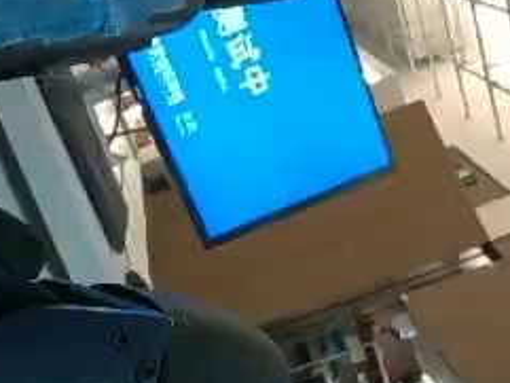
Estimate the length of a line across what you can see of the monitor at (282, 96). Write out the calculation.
Physical size ≈ 33.7 cm
Endpoints: (162, 147), (361, 64)
Size in pixels = √((361 − 162)² + (147 − 64)²) = 216 px
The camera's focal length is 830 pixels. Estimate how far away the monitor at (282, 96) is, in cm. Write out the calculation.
Distance = focal length × physical size / size in pixels = 830 × 33.7 / 216 = 129.5 cm
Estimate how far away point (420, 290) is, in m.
3.411
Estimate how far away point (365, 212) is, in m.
3.380
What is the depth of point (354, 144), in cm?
134.2
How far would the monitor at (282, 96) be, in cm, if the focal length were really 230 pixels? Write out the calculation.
Distance = focal length × physical size / size in pixels = 230 × 33.7 / 216 = 35.9 cm
